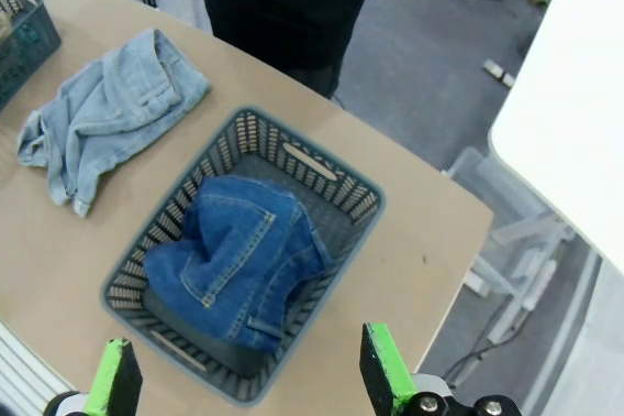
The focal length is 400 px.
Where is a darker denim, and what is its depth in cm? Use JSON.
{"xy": [251, 243], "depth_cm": 42.1}
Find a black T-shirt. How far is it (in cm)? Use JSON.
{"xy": [292, 17], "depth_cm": 61.3}
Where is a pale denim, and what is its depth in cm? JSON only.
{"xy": [129, 97], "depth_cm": 54.6}
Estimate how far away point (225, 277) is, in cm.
40.4
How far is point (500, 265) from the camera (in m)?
1.550
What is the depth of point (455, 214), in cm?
61.6
